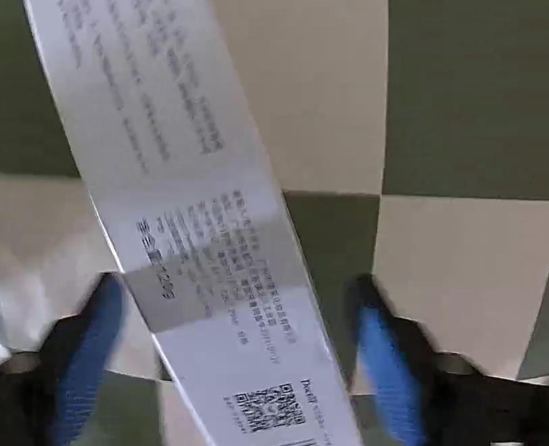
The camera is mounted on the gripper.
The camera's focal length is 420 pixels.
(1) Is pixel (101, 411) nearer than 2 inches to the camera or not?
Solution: No
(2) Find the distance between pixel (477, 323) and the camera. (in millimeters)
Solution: 122
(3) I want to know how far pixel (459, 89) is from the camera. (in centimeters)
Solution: 10.2
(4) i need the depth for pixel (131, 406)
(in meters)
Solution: 0.131
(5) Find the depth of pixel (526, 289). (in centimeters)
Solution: 11.8
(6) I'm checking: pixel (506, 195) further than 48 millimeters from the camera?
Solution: Yes
